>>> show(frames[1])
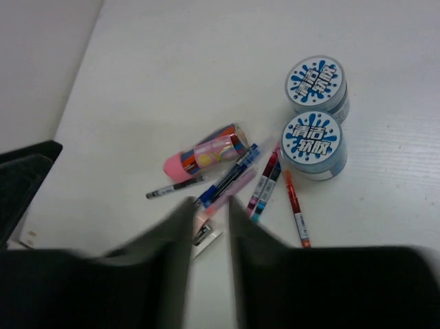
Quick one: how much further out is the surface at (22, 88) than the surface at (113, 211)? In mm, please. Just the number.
96

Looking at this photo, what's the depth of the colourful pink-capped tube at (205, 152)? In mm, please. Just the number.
370

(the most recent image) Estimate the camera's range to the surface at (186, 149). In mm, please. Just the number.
440

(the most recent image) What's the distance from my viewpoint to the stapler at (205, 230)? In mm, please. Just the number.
362

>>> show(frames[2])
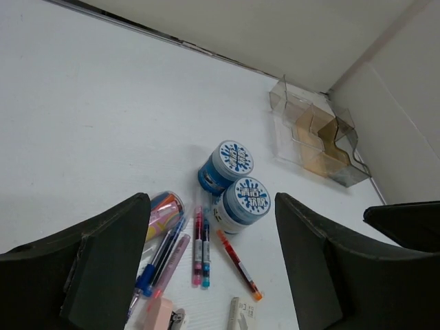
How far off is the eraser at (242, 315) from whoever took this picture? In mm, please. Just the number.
336

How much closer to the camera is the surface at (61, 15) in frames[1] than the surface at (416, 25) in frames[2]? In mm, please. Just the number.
115

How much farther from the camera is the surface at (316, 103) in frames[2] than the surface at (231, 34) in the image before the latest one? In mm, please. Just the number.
373

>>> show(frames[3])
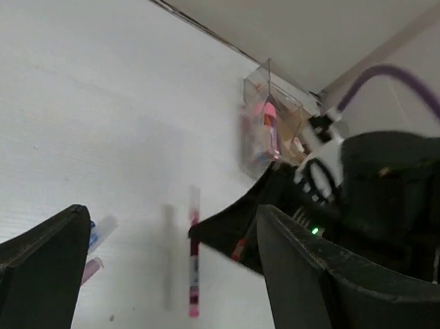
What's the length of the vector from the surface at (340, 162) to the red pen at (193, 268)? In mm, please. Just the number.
224

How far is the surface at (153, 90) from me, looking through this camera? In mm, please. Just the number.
514

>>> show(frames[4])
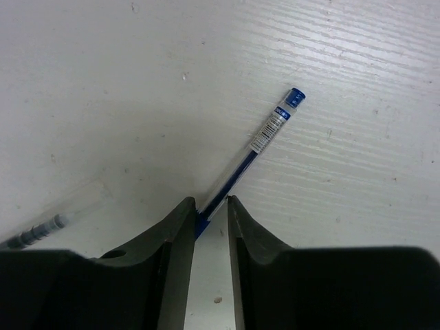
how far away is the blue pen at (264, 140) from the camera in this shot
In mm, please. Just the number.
144

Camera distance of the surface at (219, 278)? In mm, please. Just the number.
165

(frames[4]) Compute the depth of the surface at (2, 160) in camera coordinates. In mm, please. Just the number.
154

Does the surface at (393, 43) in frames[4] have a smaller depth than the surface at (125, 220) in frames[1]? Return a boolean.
true

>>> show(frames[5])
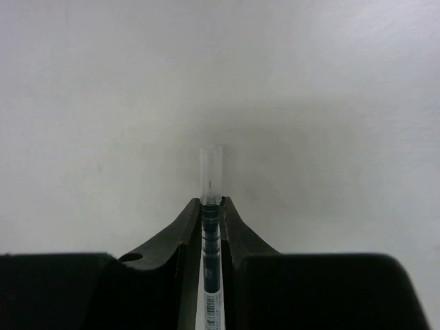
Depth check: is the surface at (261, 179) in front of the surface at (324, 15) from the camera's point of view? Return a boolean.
false

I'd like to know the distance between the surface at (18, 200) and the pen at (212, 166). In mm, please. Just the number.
193

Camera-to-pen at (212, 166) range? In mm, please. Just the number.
171

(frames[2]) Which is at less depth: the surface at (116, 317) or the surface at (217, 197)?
surface at (116, 317)

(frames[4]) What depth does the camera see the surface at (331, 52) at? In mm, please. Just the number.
133

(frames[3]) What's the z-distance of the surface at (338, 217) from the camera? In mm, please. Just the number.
281

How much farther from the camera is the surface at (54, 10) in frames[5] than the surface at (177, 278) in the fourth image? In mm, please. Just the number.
85

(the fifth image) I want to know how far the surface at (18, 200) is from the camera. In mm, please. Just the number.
246

